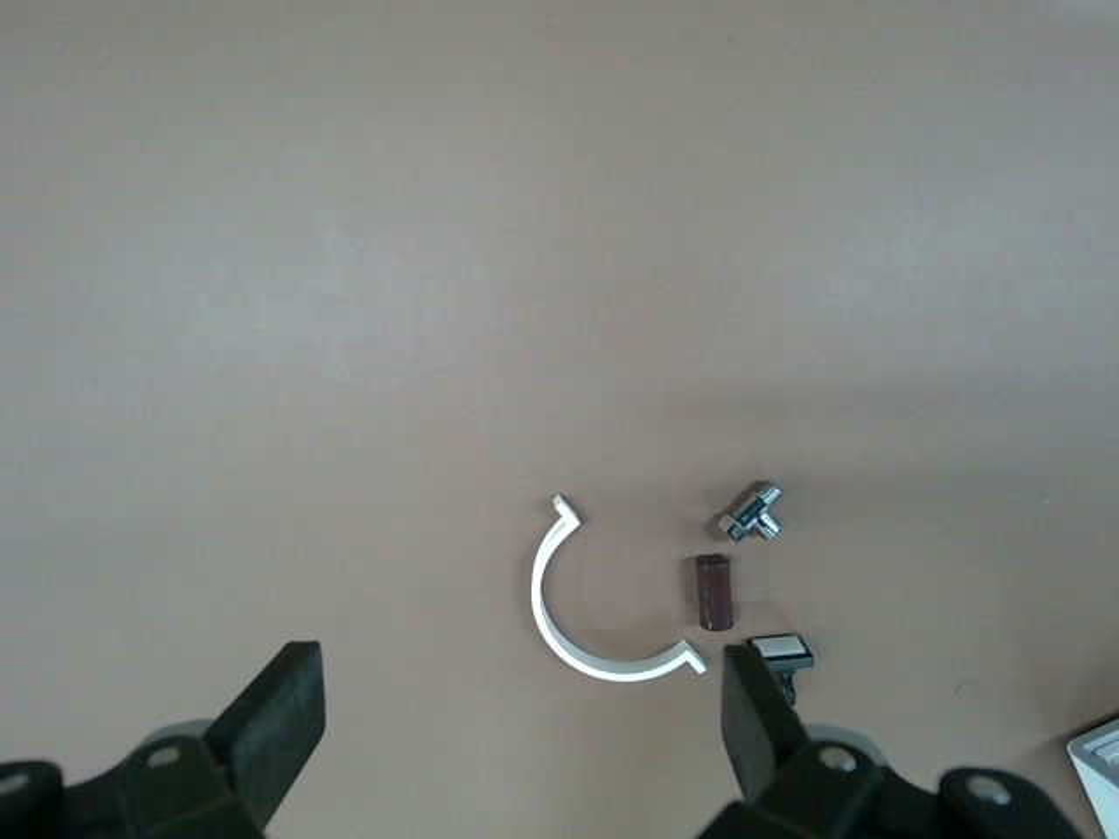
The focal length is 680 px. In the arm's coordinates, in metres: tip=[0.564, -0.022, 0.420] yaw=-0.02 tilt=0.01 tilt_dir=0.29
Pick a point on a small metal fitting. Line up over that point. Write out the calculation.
Small metal fitting: at (752, 516)
Where the gripper would land: (550, 457)
Gap right in the picture ~ 0.171 m
Gap up in the picture ~ -0.054 m
Picture right, in the arm's axes = (cos(yaw), sin(yaw)) = (cos(-0.02), sin(-0.02)) = (1.000, -0.020)
Picture up, in the arm's axes = (-sin(yaw), cos(yaw)) = (0.020, 1.000)
Move = gap right * picture right + gap up * picture up = 0.171 * (1.000, -0.020) + (-0.054) * (0.020, 1.000) = (0.170, -0.057) m
Goal = tip + move = (0.564, -0.022) + (0.170, -0.057) = (0.734, -0.079) m
Length of the move = sqrt(0.170**2 + (-0.057)**2) = 0.179 m
Lined up before moving (within 0.02 m)? 0.179 >= 0.02, so no
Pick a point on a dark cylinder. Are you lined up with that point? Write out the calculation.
Dark cylinder: at (712, 567)
Where the gripper would land: (550, 457)
Gap right in the picture ~ 0.135 m
Gap up in the picture ~ -0.095 m
Picture right, in the arm's axes = (cos(yaw), sin(yaw)) = (cos(-0.02), sin(-0.02)) = (1.000, -0.020)
Picture up, in the arm's axes = (-sin(yaw), cos(yaw)) = (0.020, 1.000)
Move = gap right * picture right + gap up * picture up = 0.135 * (1.000, -0.020) + (-0.095) * (0.020, 1.000) = (0.133, -0.098) m
Goal = tip + move = (0.564, -0.022) + (0.133, -0.098) = (0.697, -0.120) m
Length of the move = sqrt(0.133**2 + (-0.098)**2) = 0.165 m
Lined up (within 0.02 m)? 0.165 >= 0.02, so no
